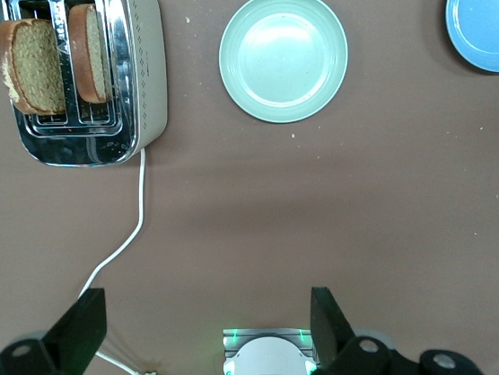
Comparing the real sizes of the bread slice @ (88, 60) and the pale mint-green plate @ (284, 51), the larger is the pale mint-green plate.
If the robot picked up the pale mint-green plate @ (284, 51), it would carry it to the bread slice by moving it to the left in the frame.
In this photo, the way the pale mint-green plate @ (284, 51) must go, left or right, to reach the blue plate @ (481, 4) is right.
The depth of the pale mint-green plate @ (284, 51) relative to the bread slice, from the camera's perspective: farther.
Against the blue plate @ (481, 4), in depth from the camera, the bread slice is closer.
